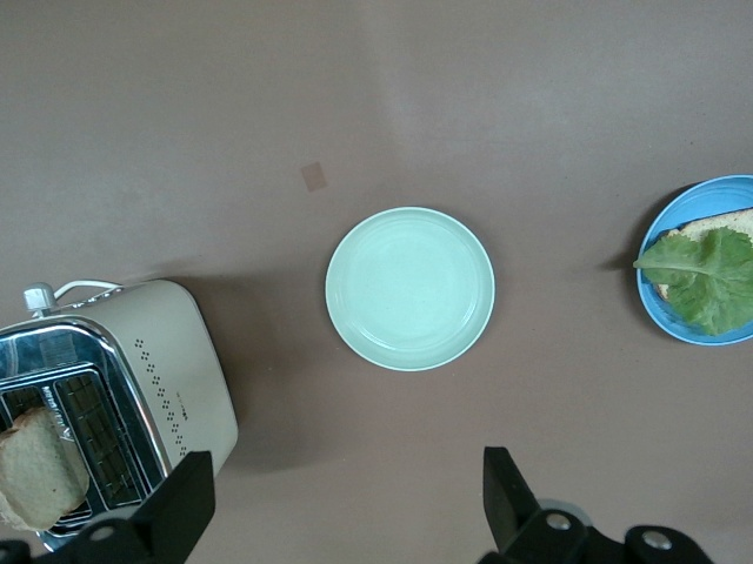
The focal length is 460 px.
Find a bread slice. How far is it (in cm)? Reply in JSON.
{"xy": [37, 477], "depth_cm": 40.8}
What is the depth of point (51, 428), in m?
0.42
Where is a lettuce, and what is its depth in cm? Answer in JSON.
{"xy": [707, 276], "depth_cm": 50.5}
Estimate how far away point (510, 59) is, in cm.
49.7
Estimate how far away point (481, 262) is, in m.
0.53
